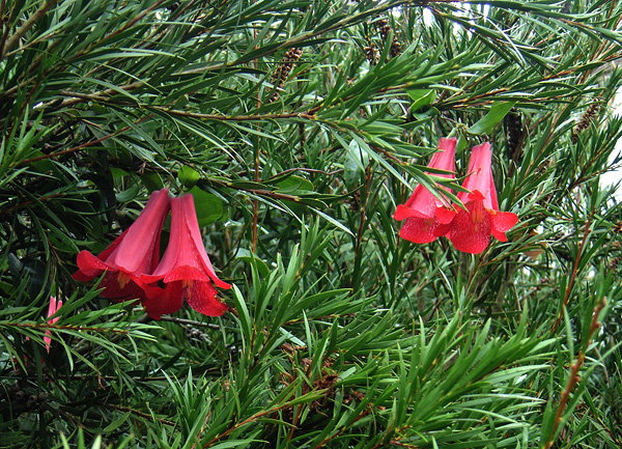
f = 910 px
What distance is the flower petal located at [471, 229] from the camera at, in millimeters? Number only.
665
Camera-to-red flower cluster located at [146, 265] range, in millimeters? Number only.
599
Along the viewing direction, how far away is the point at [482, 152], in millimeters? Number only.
707
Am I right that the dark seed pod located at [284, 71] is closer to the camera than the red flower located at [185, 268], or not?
nope
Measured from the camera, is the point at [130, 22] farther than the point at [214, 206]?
nope
